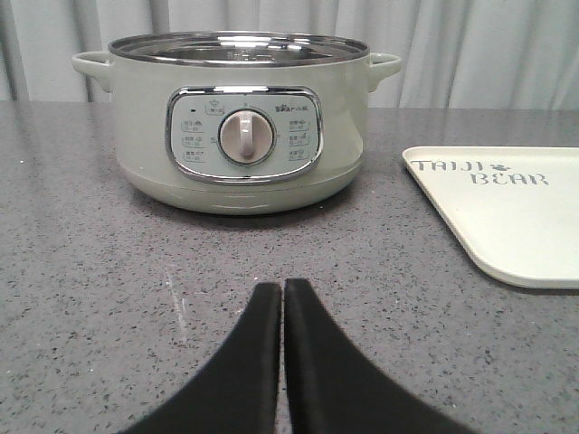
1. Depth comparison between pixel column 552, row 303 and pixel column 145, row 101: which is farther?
pixel column 145, row 101
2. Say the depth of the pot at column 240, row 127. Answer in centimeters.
32.2 centimeters
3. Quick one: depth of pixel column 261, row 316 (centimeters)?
9.4 centimeters
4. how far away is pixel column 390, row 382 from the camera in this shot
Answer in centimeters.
7.2 centimeters
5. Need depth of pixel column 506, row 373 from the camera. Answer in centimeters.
24.1 centimeters
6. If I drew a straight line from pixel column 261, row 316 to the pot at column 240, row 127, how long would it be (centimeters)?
24.1 centimeters
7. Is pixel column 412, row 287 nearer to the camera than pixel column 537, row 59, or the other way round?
pixel column 412, row 287
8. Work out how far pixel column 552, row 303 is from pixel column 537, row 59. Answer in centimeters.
61.7 centimeters
